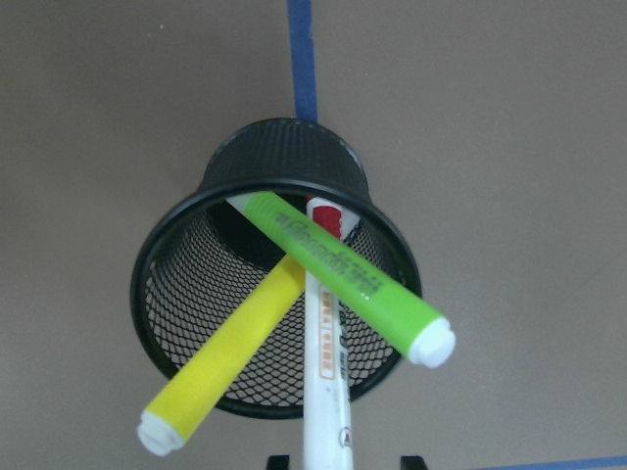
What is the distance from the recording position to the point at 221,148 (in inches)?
8.07

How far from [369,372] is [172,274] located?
0.259 feet

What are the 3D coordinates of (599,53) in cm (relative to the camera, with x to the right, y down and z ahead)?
(12.6, -8.1, 19.9)

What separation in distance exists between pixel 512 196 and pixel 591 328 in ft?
0.342

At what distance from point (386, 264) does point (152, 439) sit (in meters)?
0.091

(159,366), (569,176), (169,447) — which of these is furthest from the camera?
(569,176)

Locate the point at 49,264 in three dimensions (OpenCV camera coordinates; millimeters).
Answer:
(-138, 15, 237)

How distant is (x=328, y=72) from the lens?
0.655 feet

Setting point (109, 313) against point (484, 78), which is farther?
point (109, 313)

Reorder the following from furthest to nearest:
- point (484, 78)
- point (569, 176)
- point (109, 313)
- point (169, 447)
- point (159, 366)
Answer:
point (109, 313)
point (569, 176)
point (484, 78)
point (159, 366)
point (169, 447)

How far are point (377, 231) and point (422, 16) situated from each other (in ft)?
0.379

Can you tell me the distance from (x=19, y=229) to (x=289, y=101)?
0.151 meters

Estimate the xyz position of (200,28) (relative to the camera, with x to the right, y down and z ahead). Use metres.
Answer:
(-0.048, -0.087, 0.191)

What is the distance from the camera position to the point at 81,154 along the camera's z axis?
0.212m

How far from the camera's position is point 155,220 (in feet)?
0.749

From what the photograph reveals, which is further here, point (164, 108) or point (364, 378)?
point (164, 108)

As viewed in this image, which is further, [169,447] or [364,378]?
[364,378]

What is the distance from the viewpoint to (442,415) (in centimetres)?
29.4

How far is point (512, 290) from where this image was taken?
25.2 cm

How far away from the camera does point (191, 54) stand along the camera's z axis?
0.195 metres

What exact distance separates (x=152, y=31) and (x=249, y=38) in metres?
0.040

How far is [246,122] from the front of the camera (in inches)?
8.20

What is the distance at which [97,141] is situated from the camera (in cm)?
21.0
